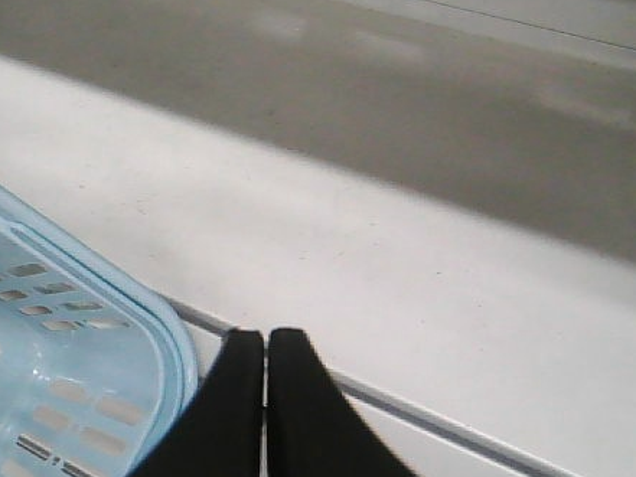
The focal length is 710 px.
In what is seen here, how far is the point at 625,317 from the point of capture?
37.6 cm

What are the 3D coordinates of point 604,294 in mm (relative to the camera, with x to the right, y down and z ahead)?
(148, 29, 386)

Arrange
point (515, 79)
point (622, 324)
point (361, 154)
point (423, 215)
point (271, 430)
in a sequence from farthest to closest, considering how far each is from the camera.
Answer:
1. point (515, 79)
2. point (361, 154)
3. point (423, 215)
4. point (622, 324)
5. point (271, 430)

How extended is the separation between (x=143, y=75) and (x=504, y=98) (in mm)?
260

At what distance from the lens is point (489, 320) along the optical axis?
367mm

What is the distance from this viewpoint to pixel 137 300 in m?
0.295

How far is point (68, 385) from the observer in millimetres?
363

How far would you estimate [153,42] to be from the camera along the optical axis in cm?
54.6

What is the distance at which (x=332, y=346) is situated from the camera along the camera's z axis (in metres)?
0.348

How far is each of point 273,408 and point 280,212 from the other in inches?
12.61

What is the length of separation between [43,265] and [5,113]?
0.220 metres

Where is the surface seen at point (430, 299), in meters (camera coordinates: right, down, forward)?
(0.058, 0.031, 0.374)

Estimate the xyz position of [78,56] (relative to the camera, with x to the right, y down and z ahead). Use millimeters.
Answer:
(-181, -138, 524)

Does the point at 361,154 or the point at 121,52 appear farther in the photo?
the point at 121,52

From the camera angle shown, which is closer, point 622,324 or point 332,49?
point 622,324

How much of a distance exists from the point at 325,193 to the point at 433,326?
0.363ft

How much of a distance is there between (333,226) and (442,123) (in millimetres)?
132

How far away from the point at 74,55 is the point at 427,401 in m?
0.371

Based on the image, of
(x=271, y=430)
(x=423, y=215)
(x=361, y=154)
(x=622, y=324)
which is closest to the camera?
(x=271, y=430)

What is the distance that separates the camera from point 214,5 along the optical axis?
0.596 m

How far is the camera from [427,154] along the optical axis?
464 millimetres

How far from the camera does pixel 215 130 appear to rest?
1.538 ft

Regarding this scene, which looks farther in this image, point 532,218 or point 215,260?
point 532,218
